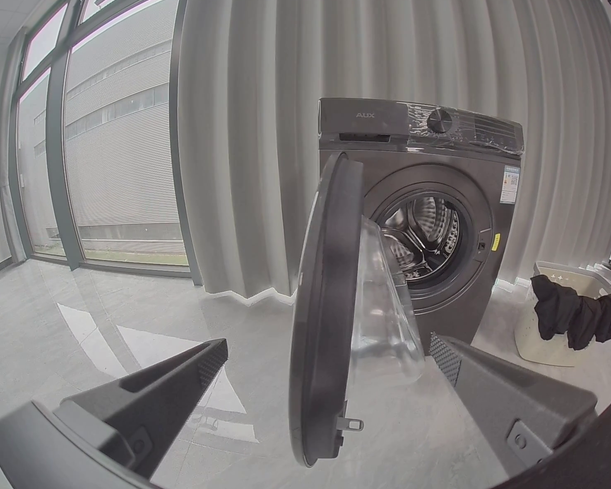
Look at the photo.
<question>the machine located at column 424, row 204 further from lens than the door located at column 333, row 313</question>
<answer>yep</answer>
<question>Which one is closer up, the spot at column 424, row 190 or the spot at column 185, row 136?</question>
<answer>spot at column 424, row 190</answer>
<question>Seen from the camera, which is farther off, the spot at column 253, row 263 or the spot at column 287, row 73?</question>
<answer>spot at column 253, row 263</answer>
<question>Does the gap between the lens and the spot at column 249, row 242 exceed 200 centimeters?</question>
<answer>nope</answer>
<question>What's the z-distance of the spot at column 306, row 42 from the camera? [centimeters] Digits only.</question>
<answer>67.5</answer>
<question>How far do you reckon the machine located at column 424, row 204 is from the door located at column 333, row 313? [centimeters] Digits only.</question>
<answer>79.7</answer>
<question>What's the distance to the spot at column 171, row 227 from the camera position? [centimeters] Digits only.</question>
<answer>132.9</answer>
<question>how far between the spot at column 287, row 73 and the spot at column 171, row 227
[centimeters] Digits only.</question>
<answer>117.2</answer>
